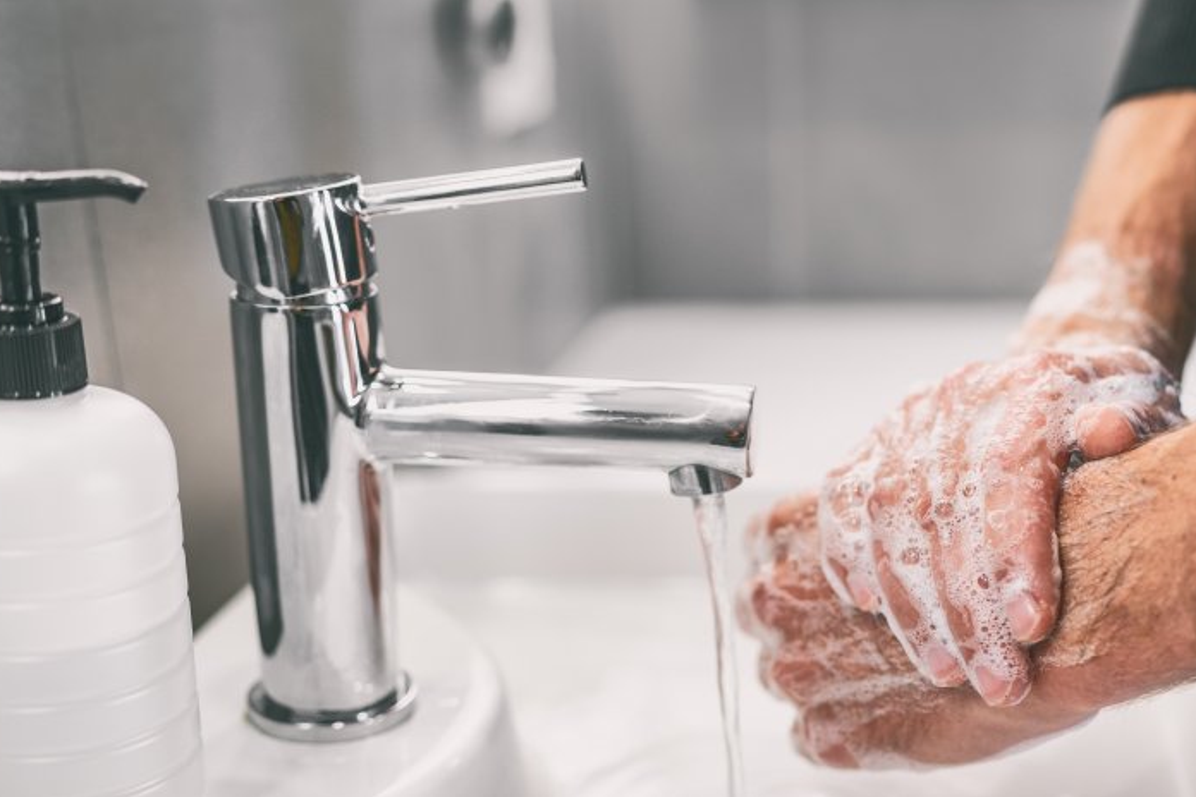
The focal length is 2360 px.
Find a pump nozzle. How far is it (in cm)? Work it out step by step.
Pixel: (21, 306)
Endpoints: (16, 397), (45, 170)
Apparent size = √((45 − 16)² + (397 − 170)²) = 229 px
Real size ≈ 5.9 cm
Distance = focal length × real size ÷ apparent size = 2360 × 5.9 ÷ 229 = 60.8 cm
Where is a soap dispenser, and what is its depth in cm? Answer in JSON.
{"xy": [54, 579], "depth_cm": 61.2}
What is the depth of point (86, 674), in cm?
62.6
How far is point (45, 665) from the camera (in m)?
0.62
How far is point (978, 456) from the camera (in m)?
0.71
